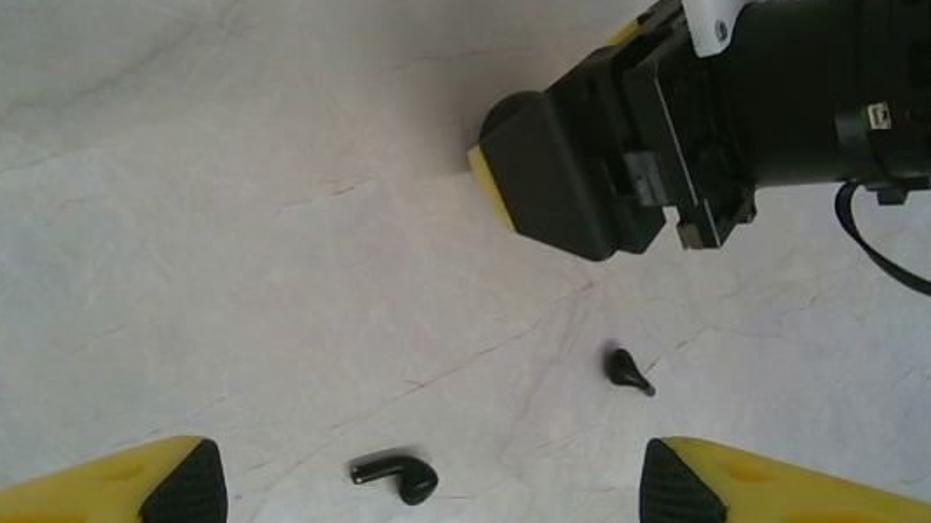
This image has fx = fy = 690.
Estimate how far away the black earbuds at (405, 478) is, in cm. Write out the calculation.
Physical size ≈ 2.6 cm
Edge pixels: (368, 463), (433, 490)
Size in pixels = √((433 - 368)² + (490 - 463)²) = 70 px
Distance from the camera = focal length · physical size / size in pixels = 690 · 2.6 / 70 = 25.6 cm
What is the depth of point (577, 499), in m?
0.297
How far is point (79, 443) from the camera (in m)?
0.204
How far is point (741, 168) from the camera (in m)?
0.203
